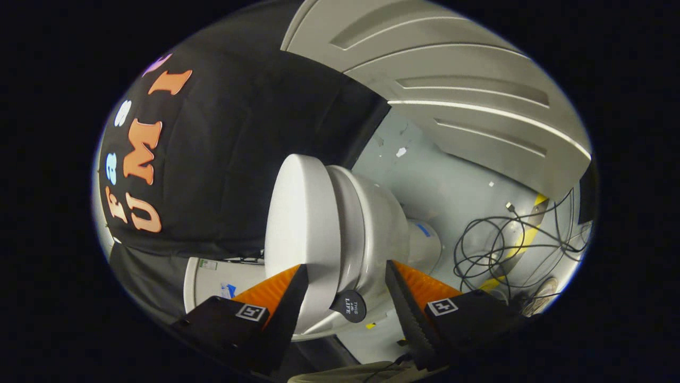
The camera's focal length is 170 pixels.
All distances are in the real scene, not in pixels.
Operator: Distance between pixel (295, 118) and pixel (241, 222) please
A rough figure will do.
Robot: 79 cm
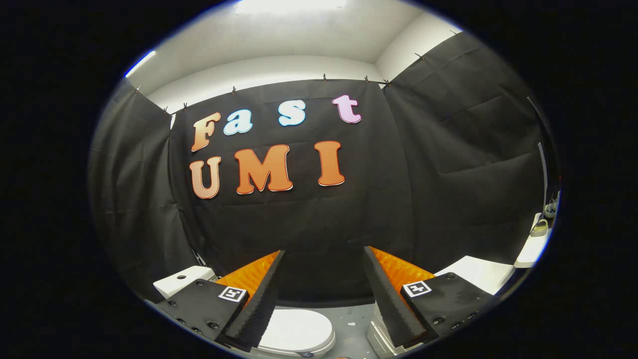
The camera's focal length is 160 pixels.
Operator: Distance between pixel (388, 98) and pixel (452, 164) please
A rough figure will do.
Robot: 82 cm
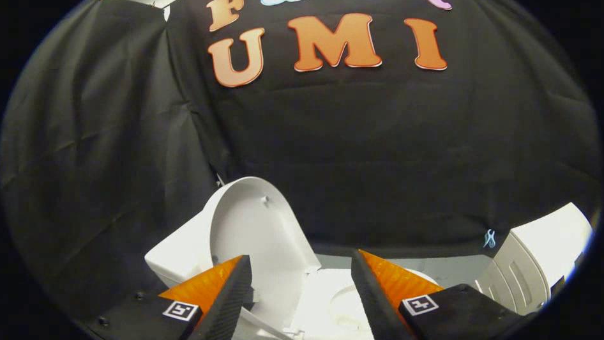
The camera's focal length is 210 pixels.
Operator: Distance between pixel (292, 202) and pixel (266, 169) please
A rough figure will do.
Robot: 25 cm
